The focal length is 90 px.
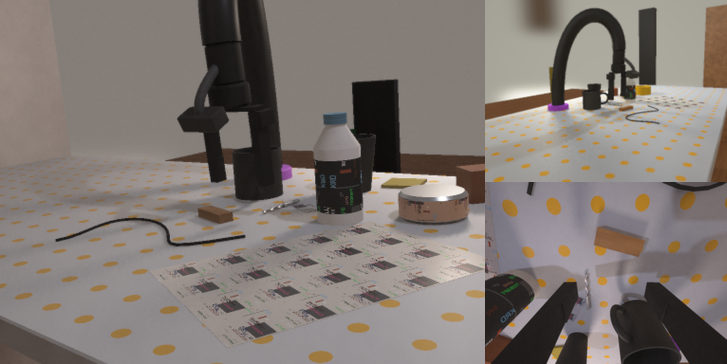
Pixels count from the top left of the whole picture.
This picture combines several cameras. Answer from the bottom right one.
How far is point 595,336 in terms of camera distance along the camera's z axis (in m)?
0.226

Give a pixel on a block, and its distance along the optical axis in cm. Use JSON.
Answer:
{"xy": [618, 242], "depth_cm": 11.4}

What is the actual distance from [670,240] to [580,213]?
0.126 m

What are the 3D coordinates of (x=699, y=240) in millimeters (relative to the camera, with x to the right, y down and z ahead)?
(131, -45, 126)

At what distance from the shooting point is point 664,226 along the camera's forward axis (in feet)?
0.389

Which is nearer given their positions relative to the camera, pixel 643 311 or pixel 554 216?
pixel 554 216

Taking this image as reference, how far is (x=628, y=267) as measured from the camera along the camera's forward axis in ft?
0.471

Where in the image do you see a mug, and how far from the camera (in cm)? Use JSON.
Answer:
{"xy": [642, 335], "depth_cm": 11.7}

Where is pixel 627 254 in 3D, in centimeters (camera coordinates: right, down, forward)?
(3.2, -2.8, 13.5)

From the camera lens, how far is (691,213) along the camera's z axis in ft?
0.368

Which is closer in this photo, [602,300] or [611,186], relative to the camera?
[611,186]

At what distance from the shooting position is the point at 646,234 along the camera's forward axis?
4.82 inches

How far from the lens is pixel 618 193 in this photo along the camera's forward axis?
4.07 inches

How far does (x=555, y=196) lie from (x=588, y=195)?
1.51 inches

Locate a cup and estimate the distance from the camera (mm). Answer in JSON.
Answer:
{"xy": [574, 350], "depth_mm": 183}

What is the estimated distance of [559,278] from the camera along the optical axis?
152mm

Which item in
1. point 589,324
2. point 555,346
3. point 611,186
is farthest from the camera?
point 555,346

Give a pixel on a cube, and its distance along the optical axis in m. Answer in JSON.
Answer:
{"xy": [495, 348], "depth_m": 0.205}

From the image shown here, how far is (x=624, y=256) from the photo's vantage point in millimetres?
136

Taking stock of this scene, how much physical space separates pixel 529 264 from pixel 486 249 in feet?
0.186

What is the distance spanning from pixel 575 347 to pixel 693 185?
1.026ft
